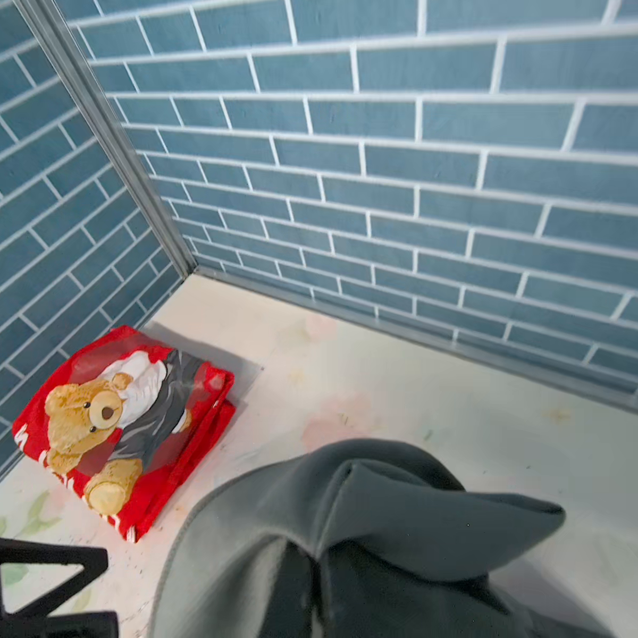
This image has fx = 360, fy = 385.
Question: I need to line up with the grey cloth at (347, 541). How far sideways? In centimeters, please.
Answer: Roughly 0.9 cm to the right.

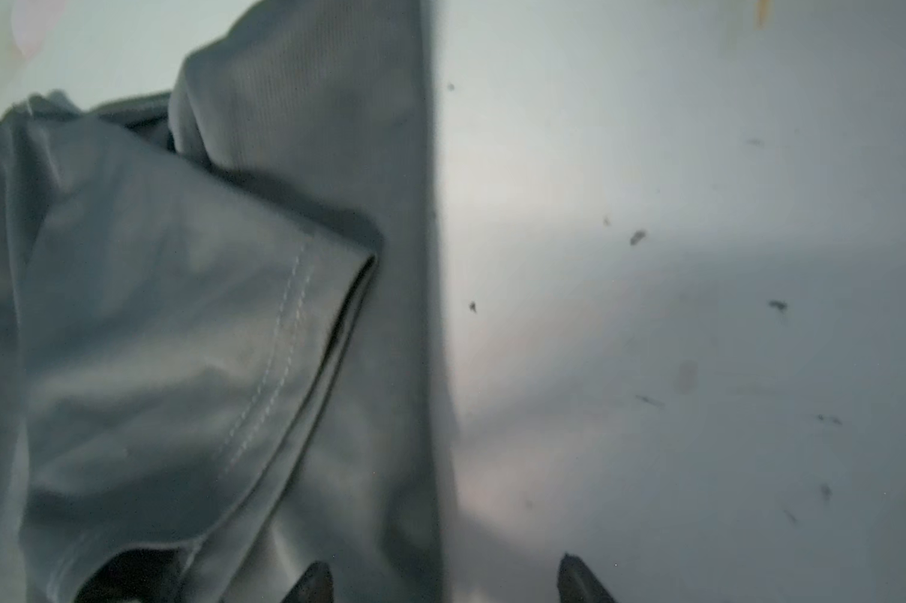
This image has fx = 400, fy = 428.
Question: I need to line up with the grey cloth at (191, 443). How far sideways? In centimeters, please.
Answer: Roughly 7.4 cm to the left.

